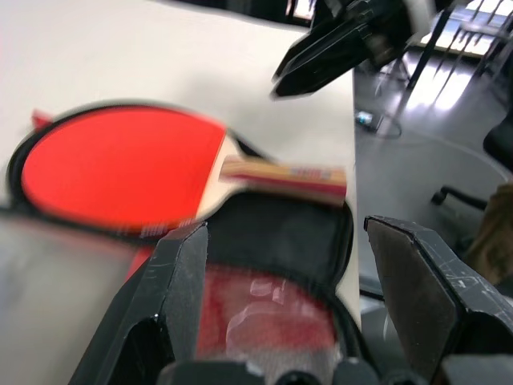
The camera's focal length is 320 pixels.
- From this photo, how wide is the handle at pixel x=323, y=184? Answer in cm. Just the number.
= 2.4
- The handle at pixel x=323, y=184, length end to end? Answer in cm. Just the number.
= 9.7
- How far from the camera would you say the handle at pixel x=323, y=184 is? Answer in cm. Just the number.
= 23.8
